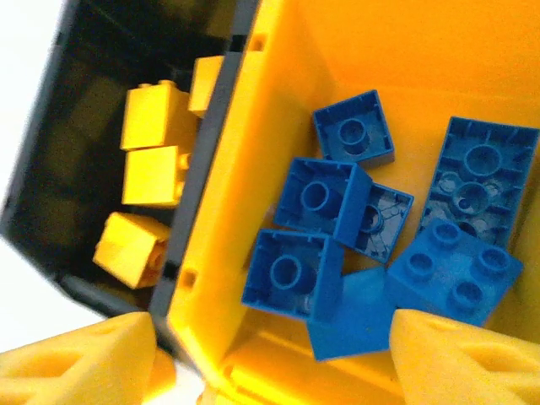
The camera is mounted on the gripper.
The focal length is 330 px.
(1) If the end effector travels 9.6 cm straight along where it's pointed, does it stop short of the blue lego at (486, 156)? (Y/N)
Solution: N
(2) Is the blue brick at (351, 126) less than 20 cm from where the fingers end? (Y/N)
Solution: Y
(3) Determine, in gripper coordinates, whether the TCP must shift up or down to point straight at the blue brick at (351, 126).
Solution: Up
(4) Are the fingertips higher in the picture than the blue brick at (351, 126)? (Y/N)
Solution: N
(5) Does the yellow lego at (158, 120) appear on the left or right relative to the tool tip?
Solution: Left
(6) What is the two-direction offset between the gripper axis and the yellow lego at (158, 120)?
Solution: Left 2.6 in; up 1.2 in
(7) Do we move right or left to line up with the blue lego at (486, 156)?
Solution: Right
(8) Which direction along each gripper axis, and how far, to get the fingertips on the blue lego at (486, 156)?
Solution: Right 3.4 in; up 1.2 in; forward 2.4 in
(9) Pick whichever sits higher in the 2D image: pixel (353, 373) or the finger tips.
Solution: The finger tips
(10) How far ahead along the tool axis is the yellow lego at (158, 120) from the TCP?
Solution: 5.0 in
